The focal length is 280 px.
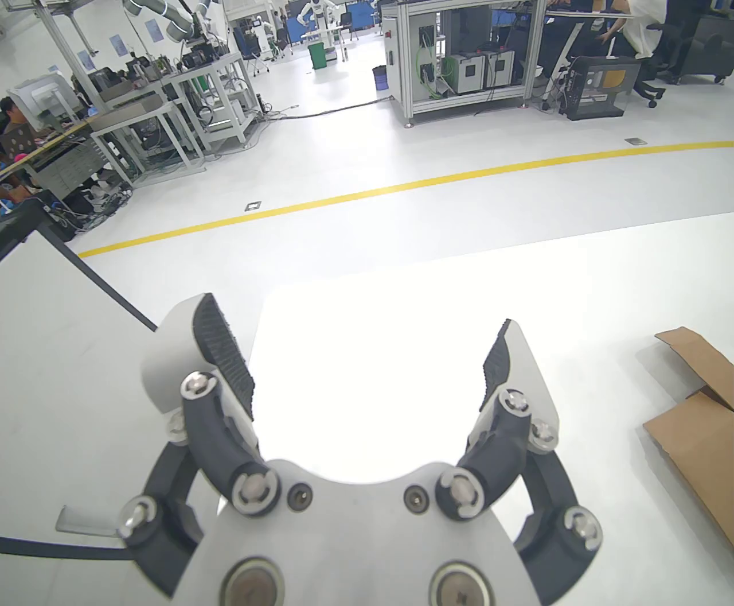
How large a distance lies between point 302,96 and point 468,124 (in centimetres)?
309.7

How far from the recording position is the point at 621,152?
174.4 cm

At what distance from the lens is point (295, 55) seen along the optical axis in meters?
6.485

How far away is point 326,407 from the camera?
327 mm

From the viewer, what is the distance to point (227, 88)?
332.2cm

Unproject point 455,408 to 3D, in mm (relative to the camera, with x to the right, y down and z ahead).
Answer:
(109, 114, 304)

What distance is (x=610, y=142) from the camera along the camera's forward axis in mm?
1852

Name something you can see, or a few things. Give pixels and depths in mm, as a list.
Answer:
- white table (574,286): 377 mm

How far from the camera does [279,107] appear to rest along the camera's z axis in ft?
13.187

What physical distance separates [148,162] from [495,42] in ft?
14.130

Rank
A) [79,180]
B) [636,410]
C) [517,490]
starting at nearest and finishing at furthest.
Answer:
[517,490] → [636,410] → [79,180]

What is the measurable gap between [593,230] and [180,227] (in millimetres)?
2856

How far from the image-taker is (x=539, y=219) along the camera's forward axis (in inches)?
57.84

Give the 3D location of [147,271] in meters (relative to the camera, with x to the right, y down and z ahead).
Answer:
(-1.535, -0.257, 1.935)

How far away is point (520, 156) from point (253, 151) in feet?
8.780

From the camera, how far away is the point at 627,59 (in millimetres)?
1887

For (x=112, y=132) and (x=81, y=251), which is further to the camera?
(x=112, y=132)

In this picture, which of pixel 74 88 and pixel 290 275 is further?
pixel 74 88
